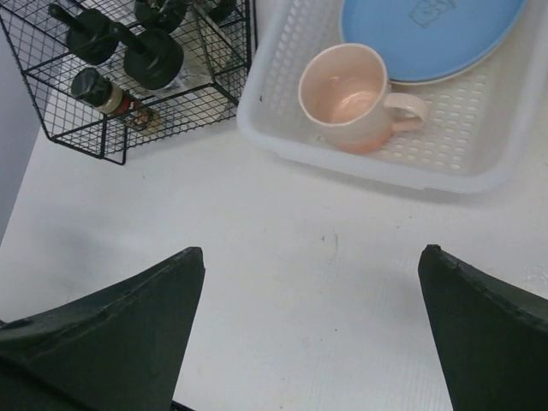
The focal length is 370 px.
For the fingers to line up with the pale pink cup @ (x=350, y=68), the hand should shift 3.9 centimeters right.
For alignment with the blue plate @ (x=431, y=36), the direction of travel is right.
The forward offset of the pale pink cup @ (x=350, y=68) from the gripper's fingertips along the gripper's axis is 28.5 centimeters.
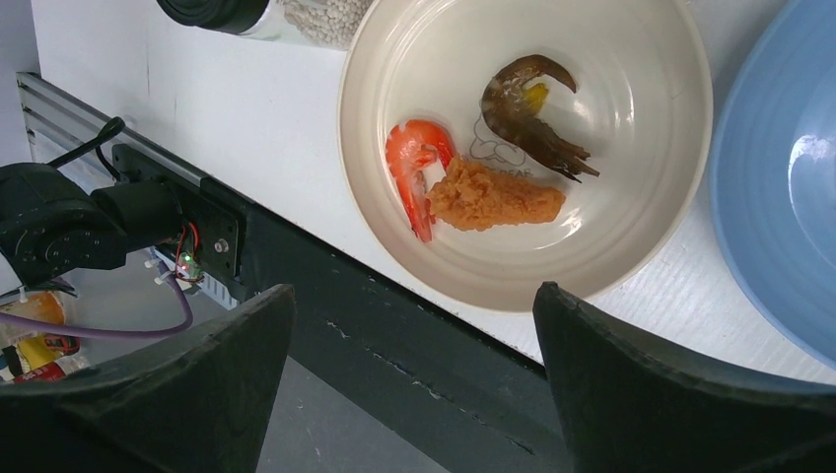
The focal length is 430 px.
For the fingers to line up with the bowl @ (x=434, y=46), the hand should shift 1.0 centimeters right.
For alignment with the blue plate @ (x=773, y=148), the direction of travel is right.
The forward offset of the blue plate @ (x=773, y=148) from the gripper's fingertips along the gripper's axis is 6.4 centimeters.
